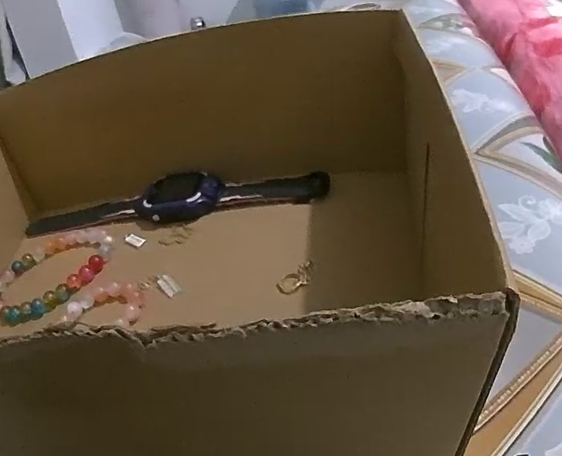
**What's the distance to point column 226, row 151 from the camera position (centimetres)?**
Somewhere near 31.9cm.

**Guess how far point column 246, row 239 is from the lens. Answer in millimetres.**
About 283mm from the camera.

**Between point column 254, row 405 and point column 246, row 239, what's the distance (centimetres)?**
17.4cm or so.

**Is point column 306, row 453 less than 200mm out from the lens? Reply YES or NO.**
YES

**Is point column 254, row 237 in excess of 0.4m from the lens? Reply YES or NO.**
NO

